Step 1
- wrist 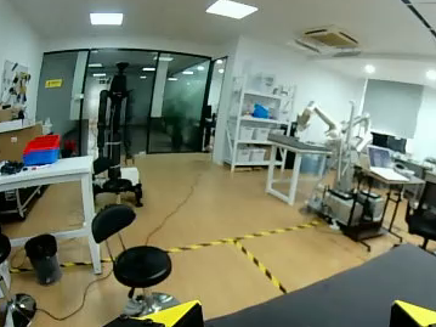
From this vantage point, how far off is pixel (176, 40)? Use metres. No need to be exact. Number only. 4.5
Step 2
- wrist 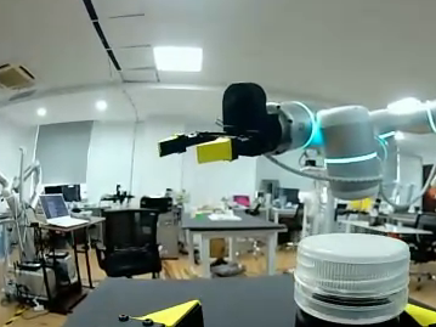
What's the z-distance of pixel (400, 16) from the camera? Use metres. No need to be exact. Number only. 1.3
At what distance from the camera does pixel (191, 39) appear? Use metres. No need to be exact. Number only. 2.1
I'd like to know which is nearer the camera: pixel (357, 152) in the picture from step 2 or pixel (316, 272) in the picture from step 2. pixel (316, 272) in the picture from step 2
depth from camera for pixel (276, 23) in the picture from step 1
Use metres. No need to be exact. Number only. 3.0
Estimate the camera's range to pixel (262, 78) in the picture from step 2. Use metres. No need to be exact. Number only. 2.7
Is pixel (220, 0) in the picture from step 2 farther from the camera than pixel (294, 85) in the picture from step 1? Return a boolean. false
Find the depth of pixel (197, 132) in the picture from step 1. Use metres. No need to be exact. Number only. 5.2
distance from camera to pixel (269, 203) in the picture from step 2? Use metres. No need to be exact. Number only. 4.0
